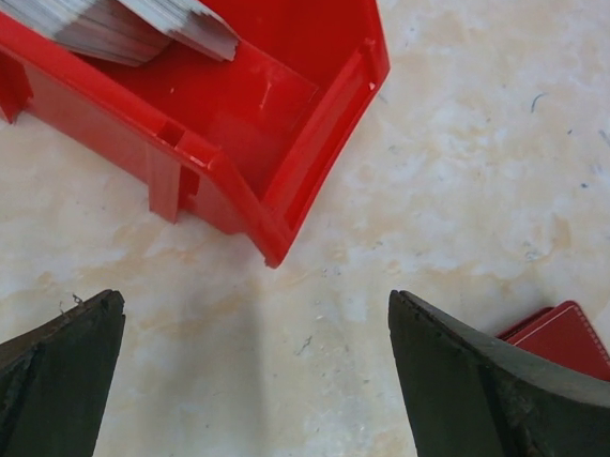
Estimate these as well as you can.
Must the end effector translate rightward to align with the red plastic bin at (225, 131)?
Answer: No
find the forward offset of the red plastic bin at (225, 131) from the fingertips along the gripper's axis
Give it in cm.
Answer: 11.3 centimetres
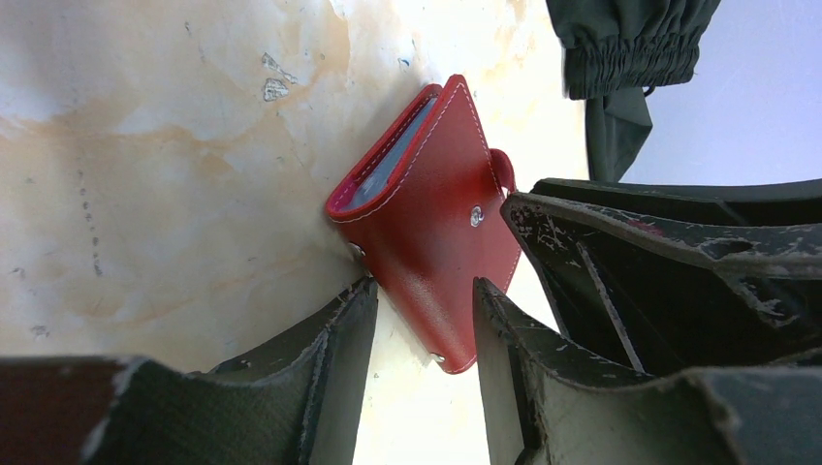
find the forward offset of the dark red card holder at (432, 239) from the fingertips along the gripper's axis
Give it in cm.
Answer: 1.1 centimetres
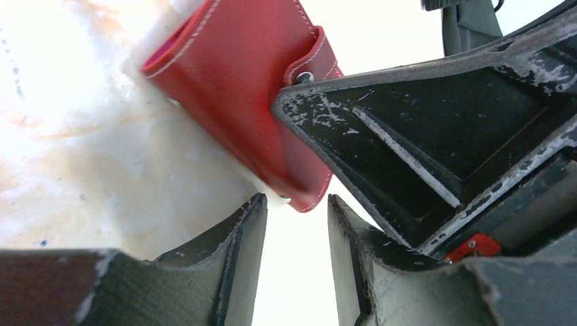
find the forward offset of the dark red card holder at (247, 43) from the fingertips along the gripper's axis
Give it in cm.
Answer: 2.5 centimetres
